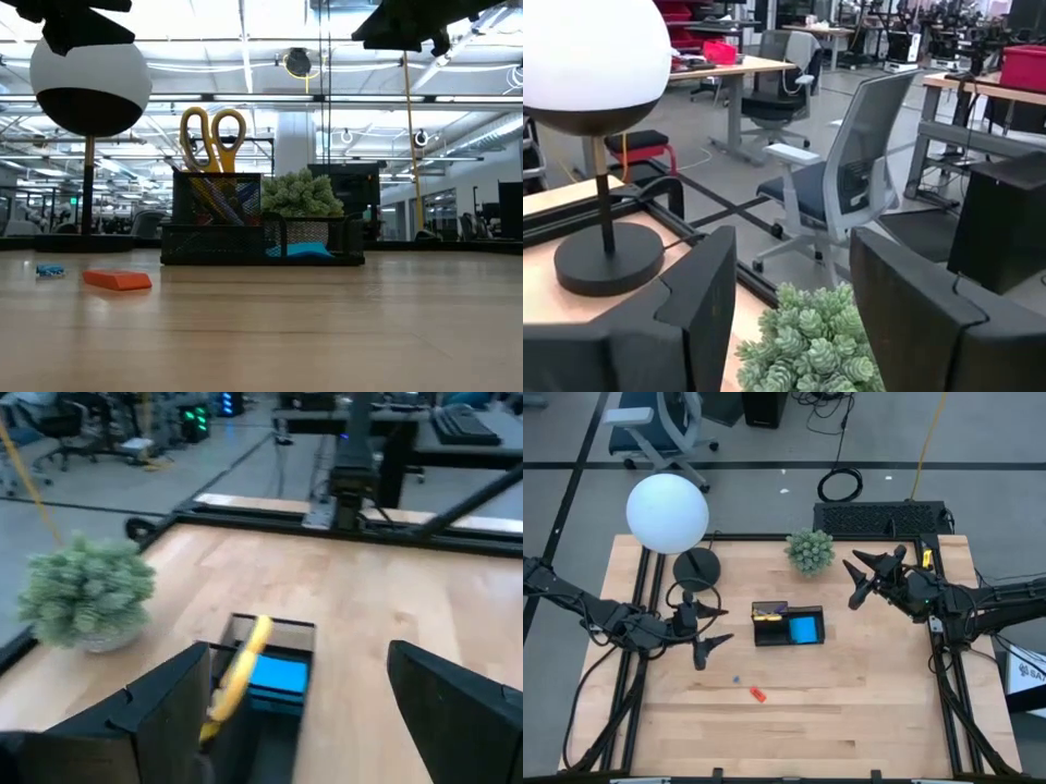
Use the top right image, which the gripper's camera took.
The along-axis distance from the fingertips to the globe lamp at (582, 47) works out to 33.2 cm.
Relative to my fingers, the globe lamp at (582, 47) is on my left.
